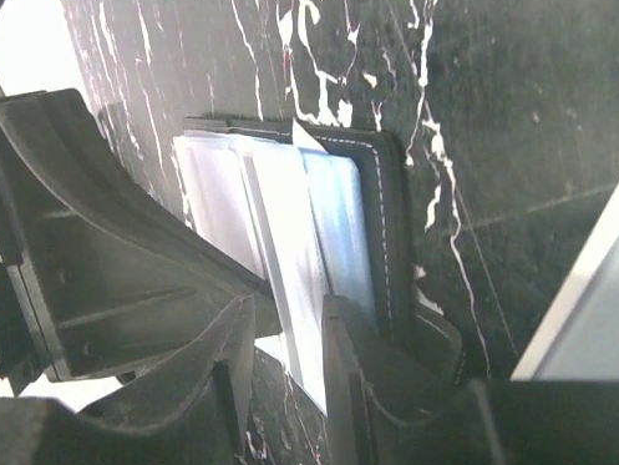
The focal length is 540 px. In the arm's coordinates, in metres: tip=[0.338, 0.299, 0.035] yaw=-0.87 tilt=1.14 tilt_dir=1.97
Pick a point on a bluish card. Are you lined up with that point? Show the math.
Bluish card: at (344, 212)
Going straight down, the gripper lands at: (354, 283)
Offset right in the picture: about 0.003 m
Offset up in the picture: about 0.027 m
Picture right, in the arm's axes = (cos(yaw), sin(yaw)) = (cos(-0.87), sin(-0.87)) = (0.645, -0.764)
Picture up, in the arm's axes = (-sin(yaw), cos(yaw)) = (0.764, 0.645)
Move = offset right * picture right + offset up * picture up = 0.003 * (0.645, -0.764) + 0.027 * (0.764, 0.645) = (0.023, 0.015) m
Target = tip + move = (0.338, 0.299) + (0.023, 0.015) = (0.361, 0.314) m
Distance to move = sqrt(0.023^2 + 0.015^2) = 0.027 m
Lined up (within 0.02 m)? 0.027 >= 0.02, so no
